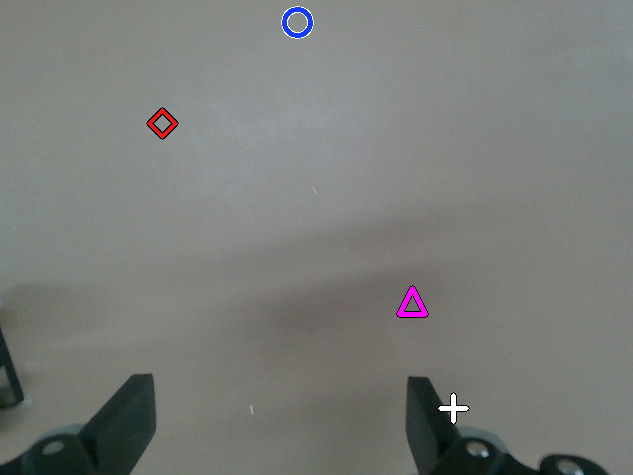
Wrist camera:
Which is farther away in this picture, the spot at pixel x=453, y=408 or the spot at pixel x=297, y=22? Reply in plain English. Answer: Checking the spot at pixel x=453, y=408 against the spot at pixel x=297, y=22, the farther from the camera turns out to be the spot at pixel x=453, y=408.
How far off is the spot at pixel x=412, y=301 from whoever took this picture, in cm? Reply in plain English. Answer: Along the camera's viewing axis, the spot at pixel x=412, y=301 is 55 centimetres out.
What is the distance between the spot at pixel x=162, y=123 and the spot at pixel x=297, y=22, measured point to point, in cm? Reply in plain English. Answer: distance from the spot at pixel x=162, y=123 to the spot at pixel x=297, y=22 is roughly 20 centimetres
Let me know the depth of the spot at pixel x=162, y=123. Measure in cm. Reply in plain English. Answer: The image puts the spot at pixel x=162, y=123 at a depth of 51 centimetres.
